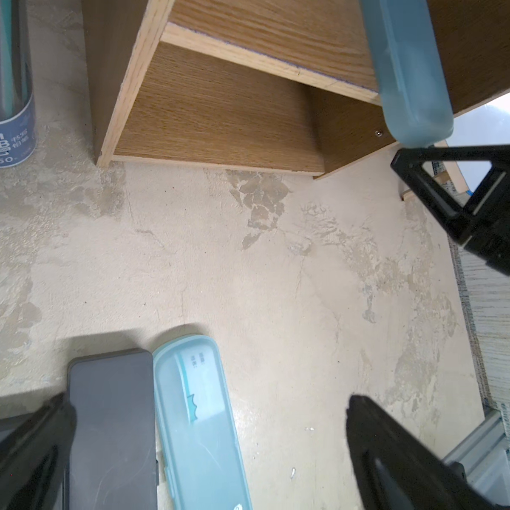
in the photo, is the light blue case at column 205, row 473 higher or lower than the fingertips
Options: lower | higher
lower

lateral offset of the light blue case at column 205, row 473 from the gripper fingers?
0.8cm left

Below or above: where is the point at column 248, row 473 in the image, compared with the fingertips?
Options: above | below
below

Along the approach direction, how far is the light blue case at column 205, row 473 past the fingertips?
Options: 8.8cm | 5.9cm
8.8cm

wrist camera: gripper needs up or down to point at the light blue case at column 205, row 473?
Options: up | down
down

